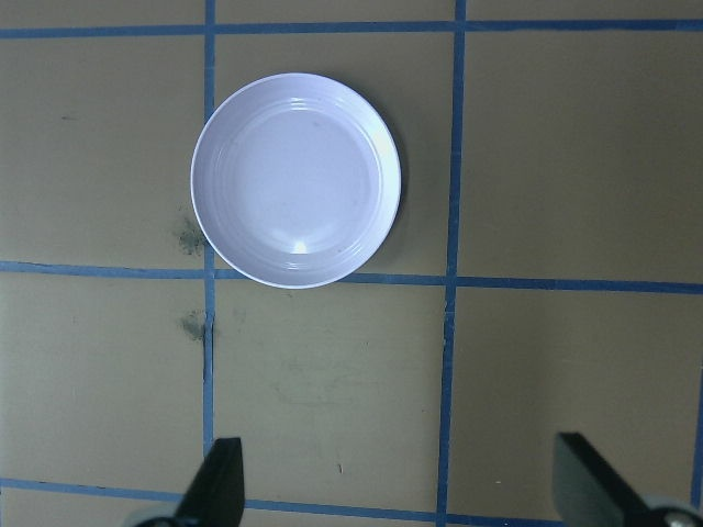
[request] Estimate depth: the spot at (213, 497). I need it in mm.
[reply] 116 millimetres.
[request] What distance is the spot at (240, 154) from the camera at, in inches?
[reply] 19.7 inches.
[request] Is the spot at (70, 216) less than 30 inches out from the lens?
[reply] Yes.
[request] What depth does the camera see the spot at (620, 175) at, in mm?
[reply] 471 millimetres.
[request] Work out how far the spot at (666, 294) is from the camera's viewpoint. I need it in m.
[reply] 0.474 metres.
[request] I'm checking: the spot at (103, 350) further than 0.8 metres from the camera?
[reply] No.
